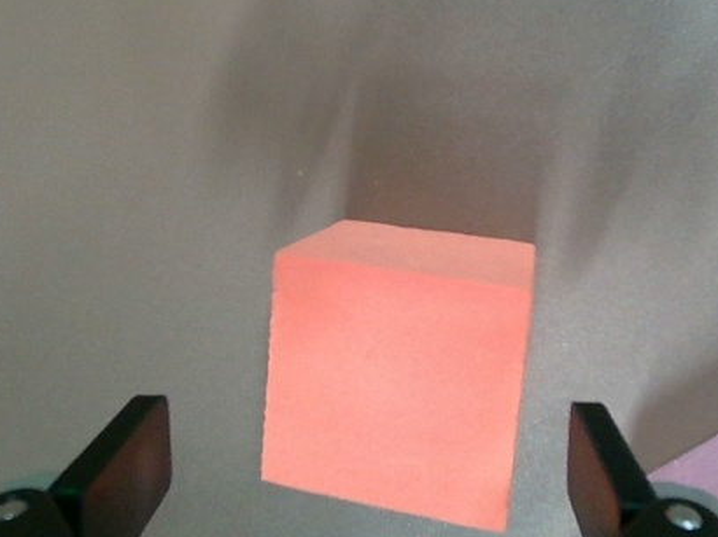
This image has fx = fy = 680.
The arm brings its fingertips to the orange block at x=398, y=347 by translating the gripper 0.7 cm right, 2.4 cm up and 0.5 cm back.
